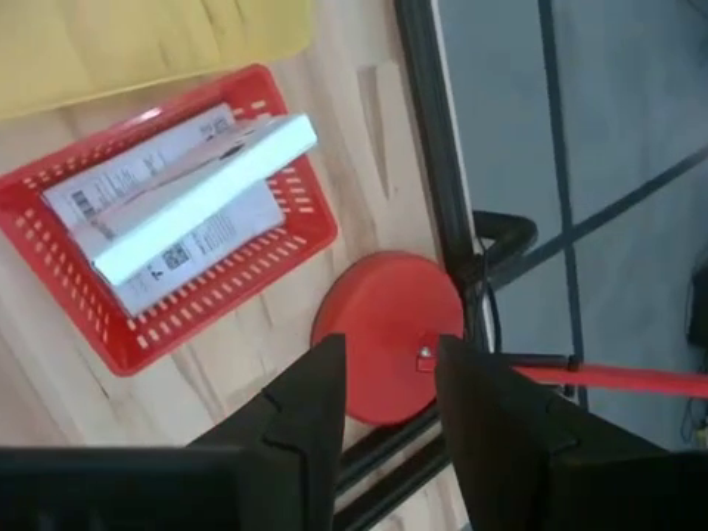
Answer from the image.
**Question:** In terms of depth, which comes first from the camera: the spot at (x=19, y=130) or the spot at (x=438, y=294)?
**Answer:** The spot at (x=19, y=130).

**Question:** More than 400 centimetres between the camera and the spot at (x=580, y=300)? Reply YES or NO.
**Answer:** NO.

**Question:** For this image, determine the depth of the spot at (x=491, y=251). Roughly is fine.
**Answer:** Approx. 44 centimetres.

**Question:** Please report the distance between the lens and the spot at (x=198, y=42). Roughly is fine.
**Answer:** Approx. 29 centimetres.

